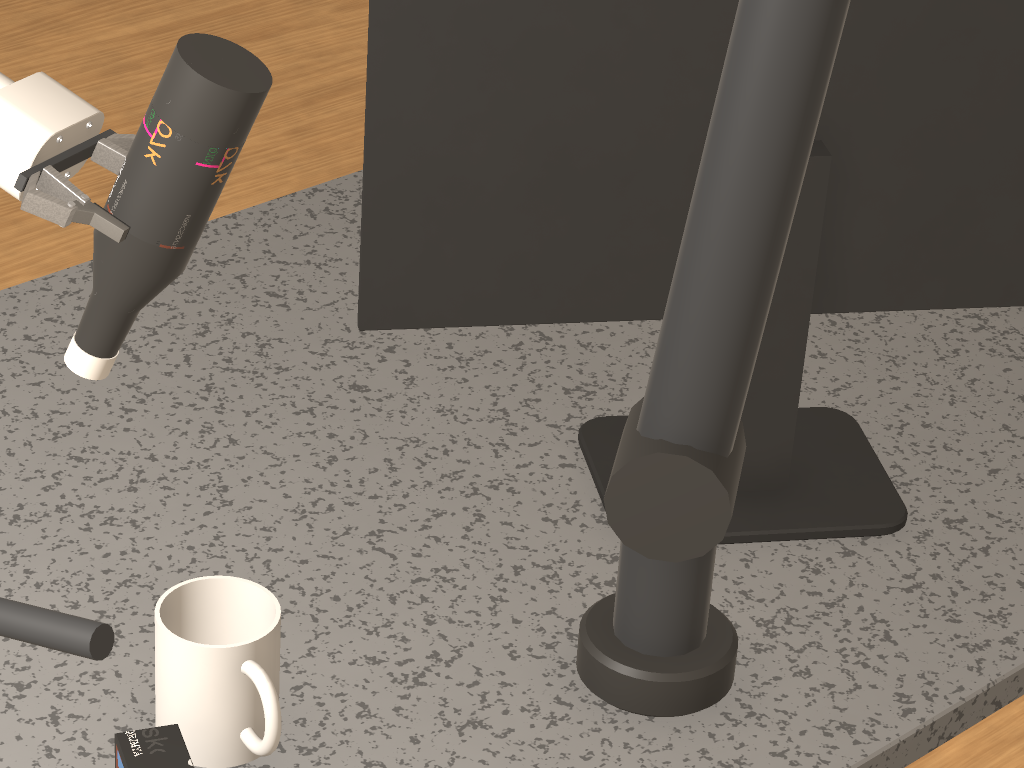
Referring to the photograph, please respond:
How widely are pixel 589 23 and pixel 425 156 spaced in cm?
14.2

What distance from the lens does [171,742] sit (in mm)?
1613

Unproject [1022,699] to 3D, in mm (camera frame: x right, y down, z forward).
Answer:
(557, 344, 2921)

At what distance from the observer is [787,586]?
1.872 metres

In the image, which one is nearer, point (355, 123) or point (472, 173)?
point (472, 173)

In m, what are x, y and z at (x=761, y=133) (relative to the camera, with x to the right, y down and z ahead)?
(0.144, -0.144, 1.540)

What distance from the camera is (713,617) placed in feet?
5.817

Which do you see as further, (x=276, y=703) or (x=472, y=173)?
(x=472, y=173)

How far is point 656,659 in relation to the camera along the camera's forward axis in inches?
68.03

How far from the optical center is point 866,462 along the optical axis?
2.004m

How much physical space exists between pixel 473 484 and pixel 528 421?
0.336 ft

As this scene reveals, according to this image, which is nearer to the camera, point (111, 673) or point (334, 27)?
point (111, 673)

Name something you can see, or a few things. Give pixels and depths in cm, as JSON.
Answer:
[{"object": "mug", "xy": [219, 679], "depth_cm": 162.6}]

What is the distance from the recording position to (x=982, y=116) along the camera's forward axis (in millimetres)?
1867

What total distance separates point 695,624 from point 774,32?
1.369 ft

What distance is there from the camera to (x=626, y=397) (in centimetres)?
208.6

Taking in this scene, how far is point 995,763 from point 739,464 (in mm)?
1231

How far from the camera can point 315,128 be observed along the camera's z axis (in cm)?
408.1
